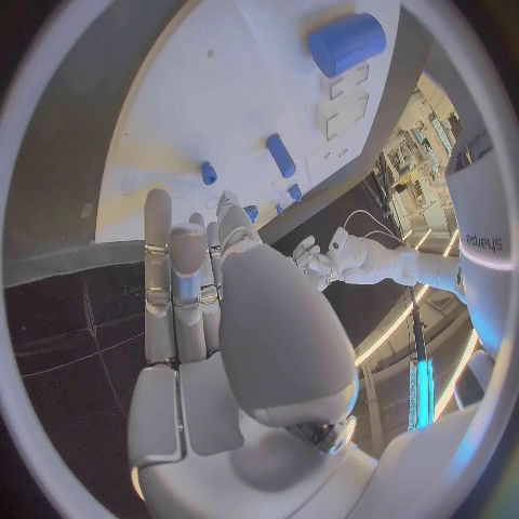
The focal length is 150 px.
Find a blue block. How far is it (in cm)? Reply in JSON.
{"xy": [280, 154], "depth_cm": 13.4}
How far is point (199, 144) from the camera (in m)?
0.115
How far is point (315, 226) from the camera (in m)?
0.780
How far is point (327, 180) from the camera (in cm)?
36.5
